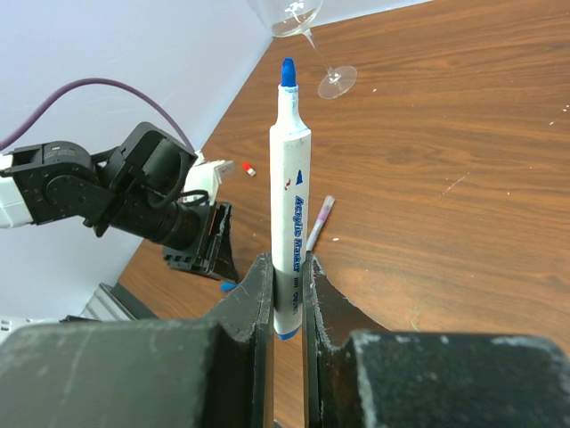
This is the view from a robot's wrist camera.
Q1. Tell which is farther away: the red cap at 248,167 or the white pen at 289,178. Use a full sentence.
A1. Ranking the red cap at 248,167 and the white pen at 289,178 by depth, the farther comes out as the red cap.

Q2. Tell which is farther away: pixel 408,365 or pixel 146,61. Use a full sentence.
A2. Ranking pixel 408,365 and pixel 146,61 by depth, the farther comes out as pixel 146,61.

Q3. Tell which is farther away: pixel 431,62 or pixel 150,148. Use a full sentence.
A3. Ranking pixel 431,62 and pixel 150,148 by depth, the farther comes out as pixel 431,62.

Q4. Tell which is farther away: pixel 122,100 or pixel 407,86. Use a full sentence.
A4. Ranking pixel 122,100 and pixel 407,86 by depth, the farther comes out as pixel 122,100.

Q5. how far is the red cap at 248,167 from the white pen at 289,178 in real life
In mm, please. Use a full sentence.
A5. The red cap at 248,167 lies at a distance from the white pen at 289,178 of about 556 millimetres.

